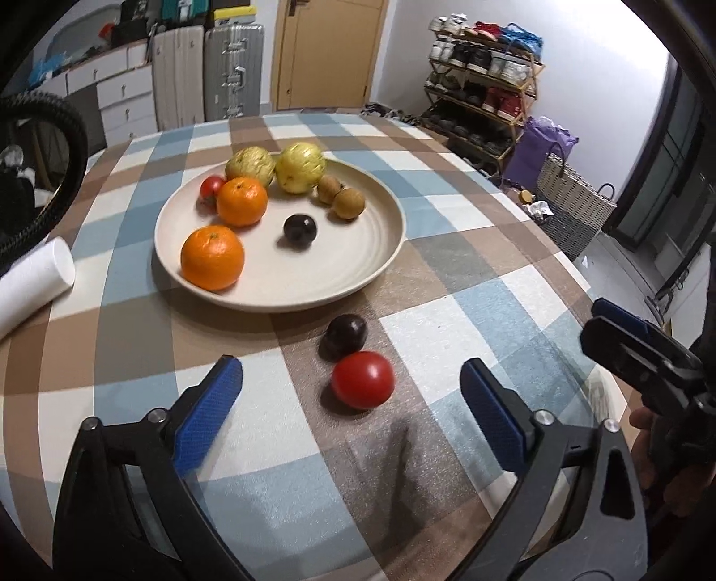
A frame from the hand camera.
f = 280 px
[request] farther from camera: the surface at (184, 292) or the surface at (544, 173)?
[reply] The surface at (544, 173)
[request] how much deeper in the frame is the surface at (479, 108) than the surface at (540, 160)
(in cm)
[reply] 21.7 cm
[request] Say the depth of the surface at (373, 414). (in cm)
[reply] 13.5 cm
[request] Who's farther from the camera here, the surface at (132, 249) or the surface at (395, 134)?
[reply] The surface at (395, 134)
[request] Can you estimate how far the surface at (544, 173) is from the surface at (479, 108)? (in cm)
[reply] 65.9 cm
